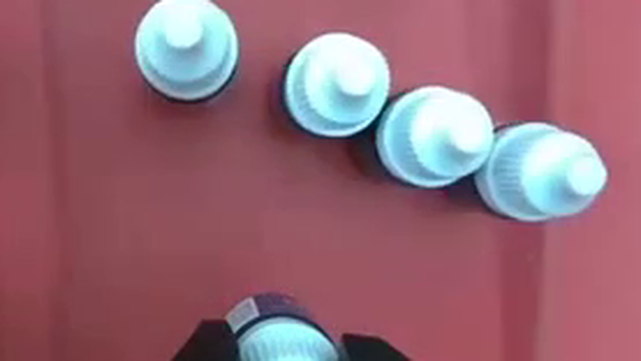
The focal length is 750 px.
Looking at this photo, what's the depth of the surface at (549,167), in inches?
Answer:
5 inches
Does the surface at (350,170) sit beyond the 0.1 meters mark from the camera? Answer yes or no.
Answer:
yes
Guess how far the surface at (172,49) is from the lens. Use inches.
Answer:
5 inches
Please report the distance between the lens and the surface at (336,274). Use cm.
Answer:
17 centimeters
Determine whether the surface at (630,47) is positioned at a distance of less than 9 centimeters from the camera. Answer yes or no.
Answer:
no
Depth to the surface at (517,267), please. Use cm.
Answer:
18 centimeters
